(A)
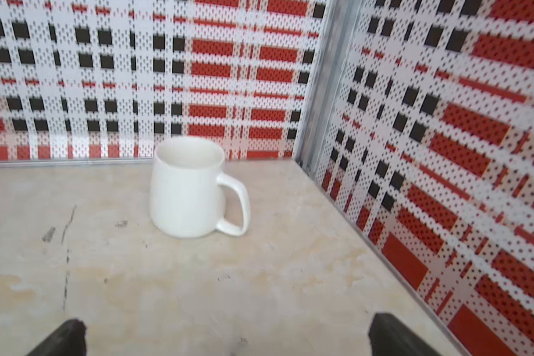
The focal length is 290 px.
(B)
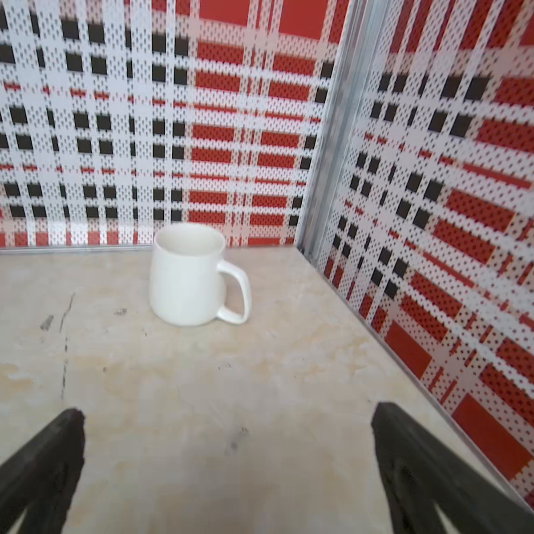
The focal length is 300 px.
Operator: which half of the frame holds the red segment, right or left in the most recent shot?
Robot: right
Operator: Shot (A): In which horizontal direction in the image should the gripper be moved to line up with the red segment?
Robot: right
